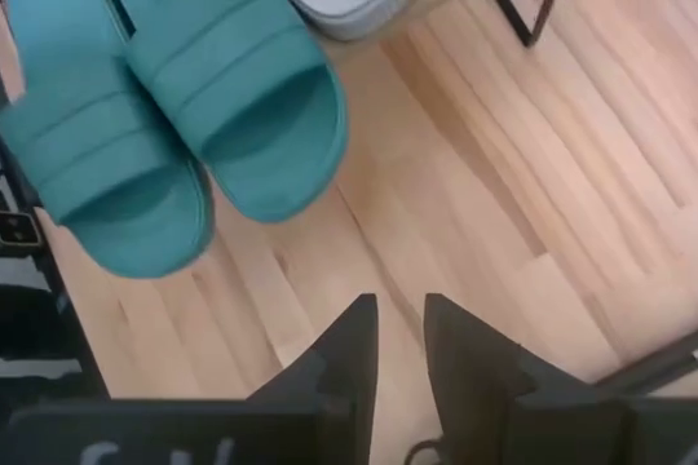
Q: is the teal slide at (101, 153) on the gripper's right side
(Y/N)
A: N.
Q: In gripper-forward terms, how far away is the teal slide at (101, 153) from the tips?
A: I'd say 15.3 cm.
